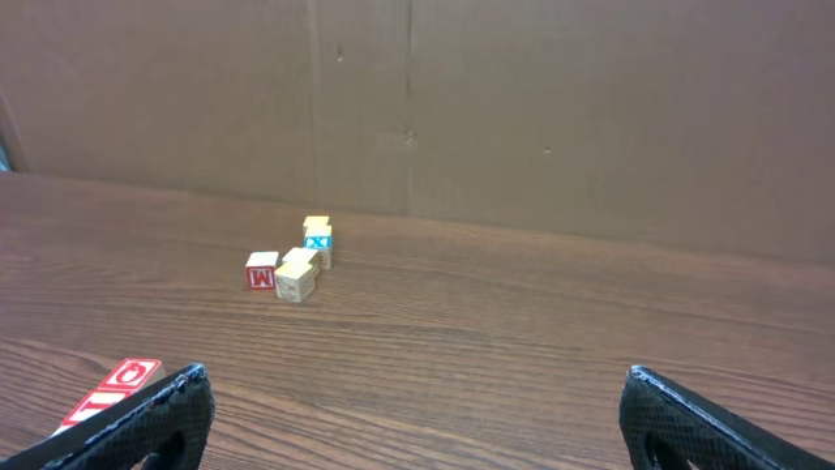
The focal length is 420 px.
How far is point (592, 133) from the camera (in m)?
0.55
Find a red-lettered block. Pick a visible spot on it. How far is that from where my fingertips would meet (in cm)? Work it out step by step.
Where the fingertips would meet: pixel (412, 388), depth ≈ 9.5 cm
Red-lettered block: pixel (262, 263), depth ≈ 45.4 cm
Ahead = object depth - fingertip depth = 45.4 - 9.5 = 35.9 cm
Right of the fingertips ≈ -16.2 cm
Down from the fingertips ≈ -0.3 cm
Total distance = sqrt(ahead^2 + right^2 + down^2) = sqrt(35.9^2 + (-16.2)^2 + (-0.3)^2) = 39.4 cm
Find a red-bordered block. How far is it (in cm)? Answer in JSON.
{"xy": [132, 372], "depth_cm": 30.6}
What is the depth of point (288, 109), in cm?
63.5
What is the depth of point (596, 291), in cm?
47.2
